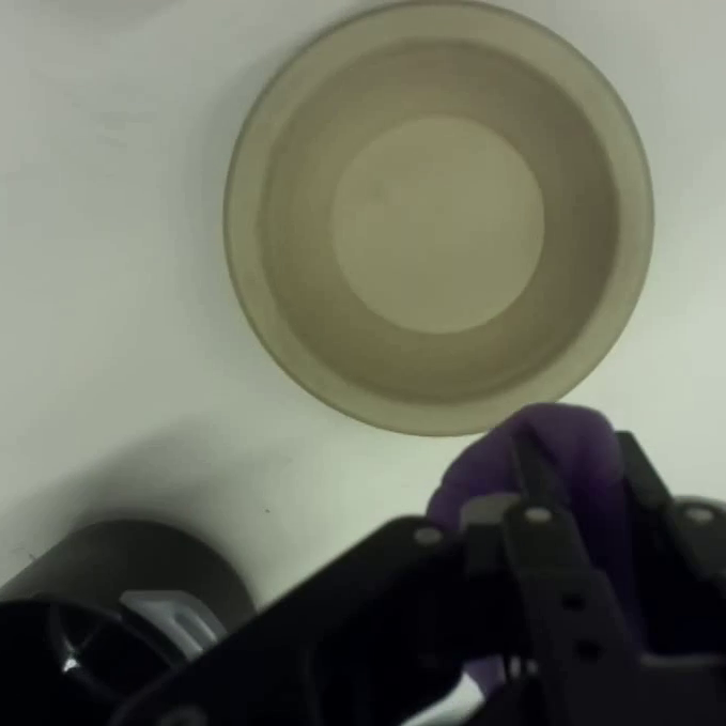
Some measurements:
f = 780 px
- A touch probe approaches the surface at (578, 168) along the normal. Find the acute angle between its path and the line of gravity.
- 53°
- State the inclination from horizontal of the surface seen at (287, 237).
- 58°
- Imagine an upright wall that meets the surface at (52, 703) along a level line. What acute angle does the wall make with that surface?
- 7°
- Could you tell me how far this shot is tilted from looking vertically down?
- 13°
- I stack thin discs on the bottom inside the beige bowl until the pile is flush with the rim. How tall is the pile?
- 3.6 cm
